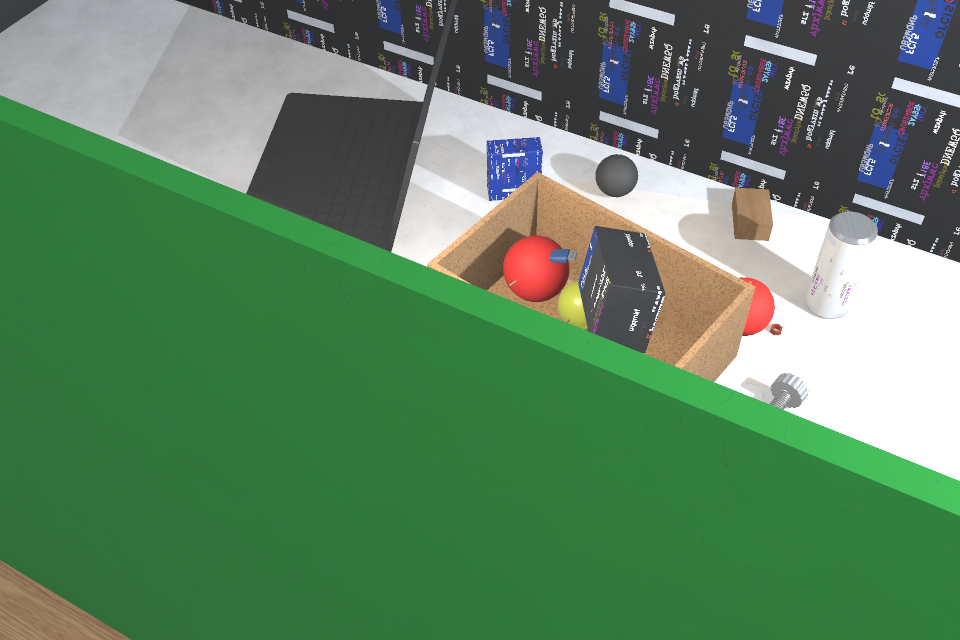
The z-distance from the camera to the plug near <562, 255> is 1214 mm.
As far as I can tell, the point at <595, 207> is 1223 mm from the camera.
Comparing the bolt near <788, 391> and the laptop near <346, 158>, the smaller distance from the camera belongs to the bolt.
